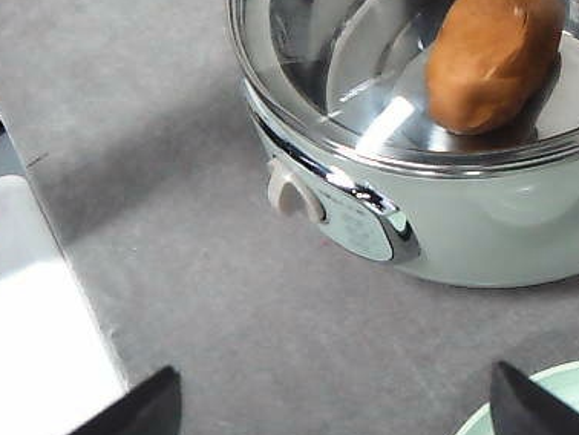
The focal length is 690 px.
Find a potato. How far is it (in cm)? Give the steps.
Pixel: (492, 55)
Opposite edges: (443, 25), (546, 77)
Apparent size = sqrt((546 - 443)^2 + (77 - 25)^2) = 115 px
True size ≈ 5.9 cm
Distance = focal length * true size / apparent size = 690 * 5.9 / 115 = 35.4 cm
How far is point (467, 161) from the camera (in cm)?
26.6
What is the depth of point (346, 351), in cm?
38.8
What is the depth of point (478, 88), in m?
0.331
